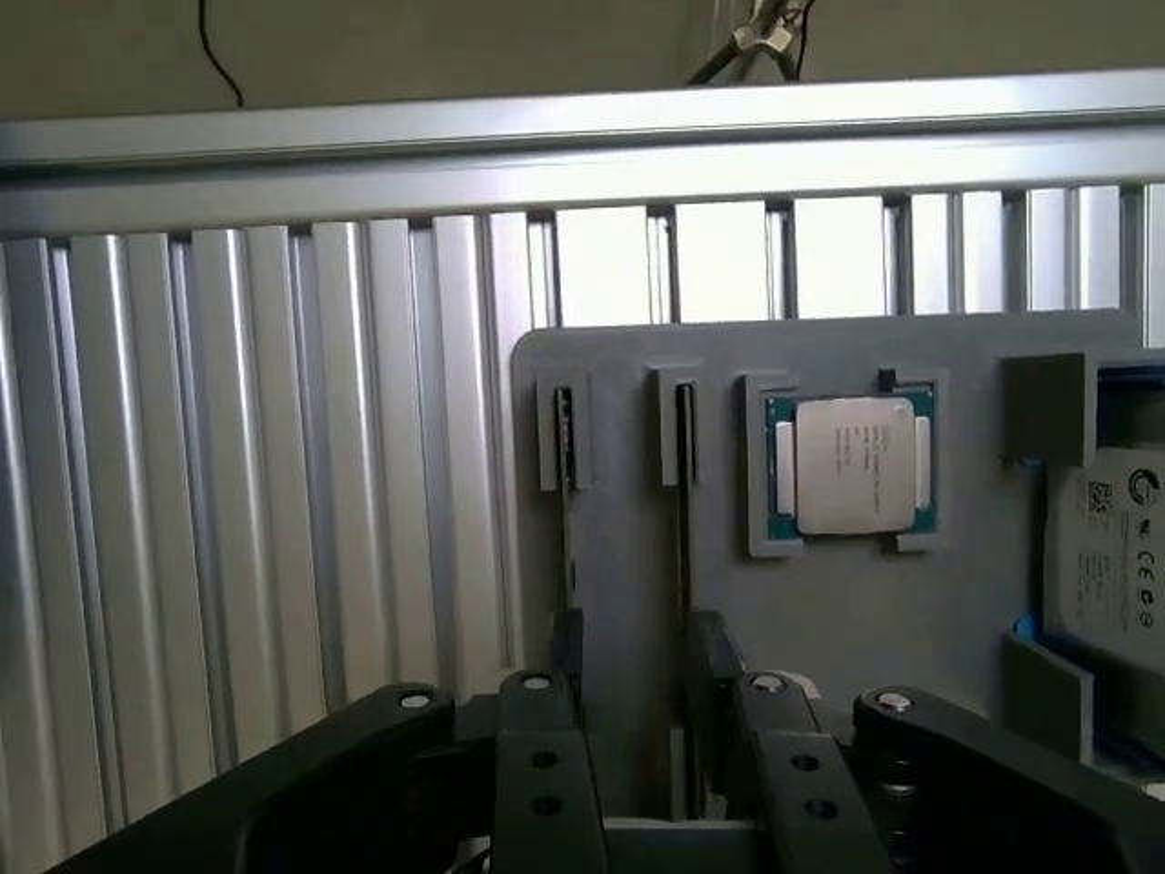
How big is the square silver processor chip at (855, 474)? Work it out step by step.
Real size ≈ 4.2 cm
Edges: (855, 399), (855, 532)
Size in the image = 532 - 399 = 133 px
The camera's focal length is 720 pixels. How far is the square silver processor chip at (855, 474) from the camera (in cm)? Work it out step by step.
Depth = focal length * real size / size in the image = 720 * 4.2 / 133 = 22.7 cm
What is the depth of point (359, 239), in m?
0.239
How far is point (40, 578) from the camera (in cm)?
24.0
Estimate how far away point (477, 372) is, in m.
0.240
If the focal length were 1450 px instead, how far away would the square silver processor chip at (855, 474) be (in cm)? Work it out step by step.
Depth = focal length * real size / size in the image = 1450 * 4.2 / 133 = 45.8 cm
